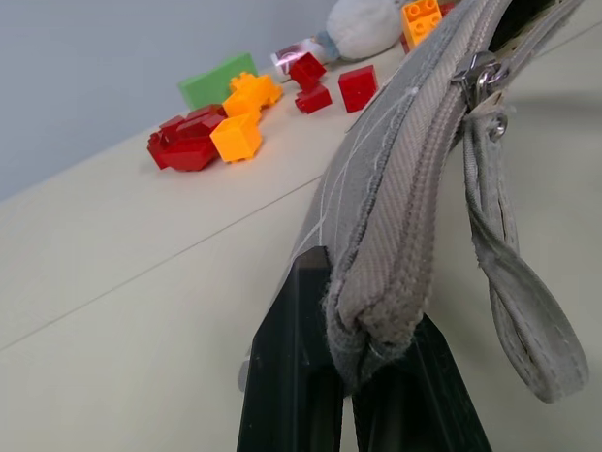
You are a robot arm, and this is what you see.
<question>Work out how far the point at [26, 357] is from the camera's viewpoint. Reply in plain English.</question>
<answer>Estimated at 22.8 centimeters.</answer>
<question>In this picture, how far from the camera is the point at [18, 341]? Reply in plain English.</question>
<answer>Estimated at 24.5 centimeters.</answer>
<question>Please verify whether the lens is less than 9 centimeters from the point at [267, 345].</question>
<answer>yes</answer>
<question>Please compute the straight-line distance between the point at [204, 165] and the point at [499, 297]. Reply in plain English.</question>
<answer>It's about 33.9 centimeters.</answer>
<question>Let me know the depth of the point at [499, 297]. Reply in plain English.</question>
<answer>The camera is 7.8 centimeters from the point at [499, 297].</answer>
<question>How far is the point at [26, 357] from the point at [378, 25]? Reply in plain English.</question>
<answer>The distance is about 44.2 centimeters.</answer>
